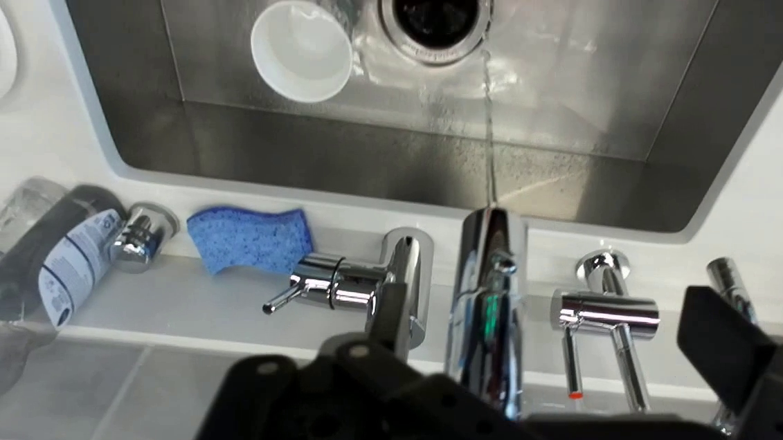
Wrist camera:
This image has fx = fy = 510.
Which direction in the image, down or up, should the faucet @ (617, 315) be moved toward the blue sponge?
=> up
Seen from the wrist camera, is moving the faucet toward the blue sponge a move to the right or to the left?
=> left
